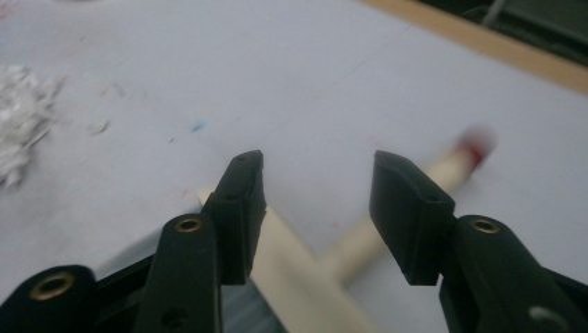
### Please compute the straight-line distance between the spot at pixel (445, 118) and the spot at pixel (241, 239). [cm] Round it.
Around 24 centimetres, point to point.

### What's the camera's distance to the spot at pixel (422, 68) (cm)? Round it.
The camera is 29 centimetres from the spot at pixel (422, 68).

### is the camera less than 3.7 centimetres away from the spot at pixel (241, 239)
no

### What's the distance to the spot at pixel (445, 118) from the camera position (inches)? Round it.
Roughly 10 inches from the viewpoint.

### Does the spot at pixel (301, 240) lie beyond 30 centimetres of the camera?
no

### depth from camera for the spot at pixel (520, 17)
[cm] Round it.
Somewhere near 124 centimetres.

